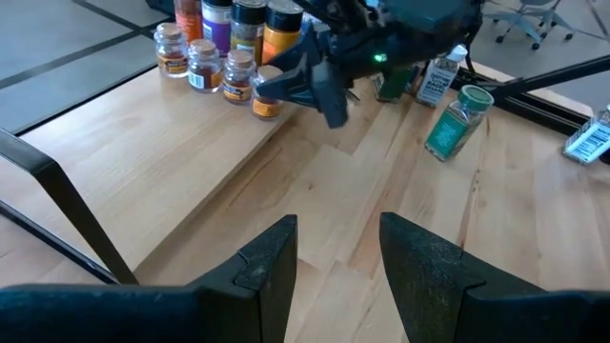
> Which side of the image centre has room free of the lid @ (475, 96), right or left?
left
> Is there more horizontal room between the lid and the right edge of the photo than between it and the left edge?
no
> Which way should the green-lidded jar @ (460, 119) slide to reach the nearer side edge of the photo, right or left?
right
